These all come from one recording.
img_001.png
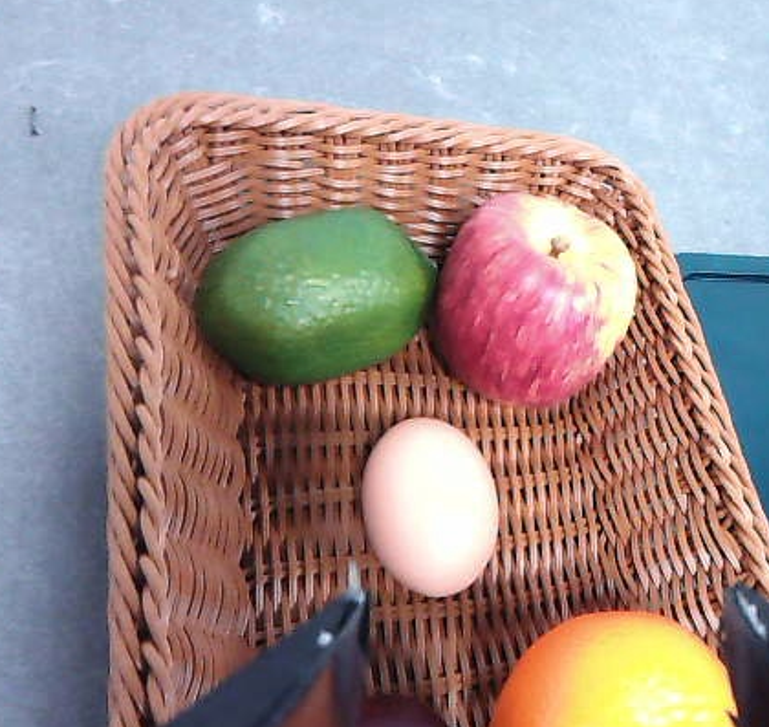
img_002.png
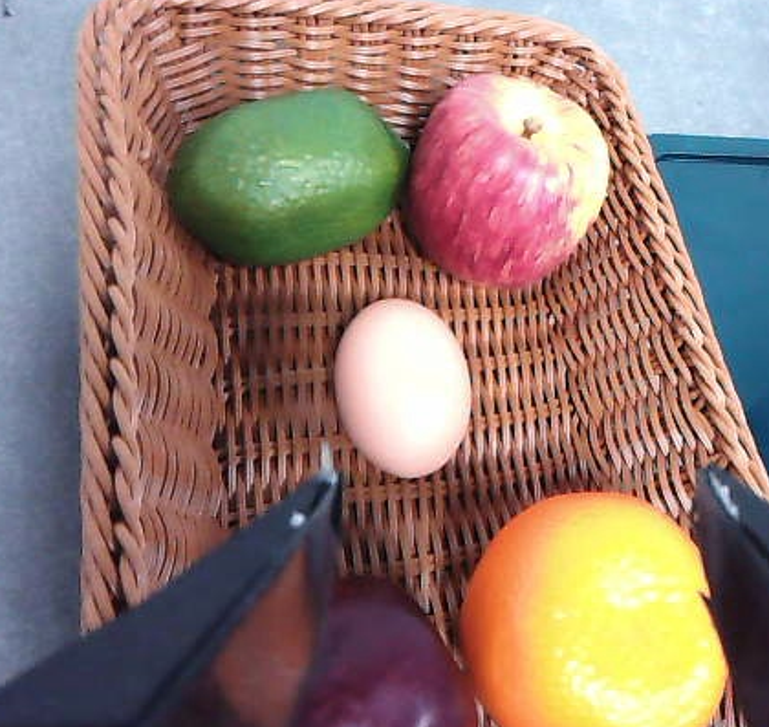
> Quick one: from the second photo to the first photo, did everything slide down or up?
Down.
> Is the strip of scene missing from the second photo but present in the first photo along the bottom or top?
Top.
